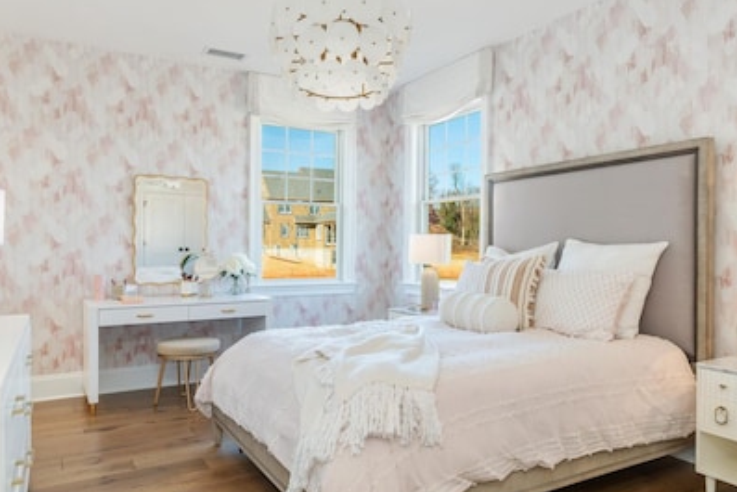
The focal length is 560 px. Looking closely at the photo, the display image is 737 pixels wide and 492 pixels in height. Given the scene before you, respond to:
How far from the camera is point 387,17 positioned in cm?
242

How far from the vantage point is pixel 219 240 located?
471 cm

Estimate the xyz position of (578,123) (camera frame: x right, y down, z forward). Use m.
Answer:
(1.34, -0.79, 3.73)

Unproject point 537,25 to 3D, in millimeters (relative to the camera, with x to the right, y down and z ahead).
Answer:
(1140, -1505, 3933)

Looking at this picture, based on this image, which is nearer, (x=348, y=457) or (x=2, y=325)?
(x=348, y=457)

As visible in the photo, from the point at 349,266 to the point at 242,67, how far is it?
2012 millimetres

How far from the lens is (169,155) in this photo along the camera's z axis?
449 cm

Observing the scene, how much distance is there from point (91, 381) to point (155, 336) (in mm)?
762

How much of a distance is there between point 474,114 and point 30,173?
3.48 metres

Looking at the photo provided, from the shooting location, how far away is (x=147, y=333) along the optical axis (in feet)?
14.4

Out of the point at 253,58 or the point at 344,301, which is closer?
the point at 253,58

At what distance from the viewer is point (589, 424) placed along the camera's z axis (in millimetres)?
2487

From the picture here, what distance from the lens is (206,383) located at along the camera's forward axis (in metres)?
2.99

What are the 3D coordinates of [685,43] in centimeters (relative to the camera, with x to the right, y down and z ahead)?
(171, -109, 316)

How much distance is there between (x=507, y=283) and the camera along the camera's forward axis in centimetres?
334

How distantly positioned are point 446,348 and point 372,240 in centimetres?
286

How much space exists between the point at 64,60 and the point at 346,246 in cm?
279

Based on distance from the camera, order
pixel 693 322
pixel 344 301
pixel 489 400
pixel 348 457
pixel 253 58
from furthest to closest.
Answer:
pixel 344 301 → pixel 253 58 → pixel 693 322 → pixel 489 400 → pixel 348 457

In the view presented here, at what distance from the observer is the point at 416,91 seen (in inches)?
199

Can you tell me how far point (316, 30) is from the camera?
238 cm

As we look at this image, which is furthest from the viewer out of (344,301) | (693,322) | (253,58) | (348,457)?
(344,301)

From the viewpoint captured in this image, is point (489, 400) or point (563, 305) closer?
point (489, 400)

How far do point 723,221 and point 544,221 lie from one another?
3.41ft
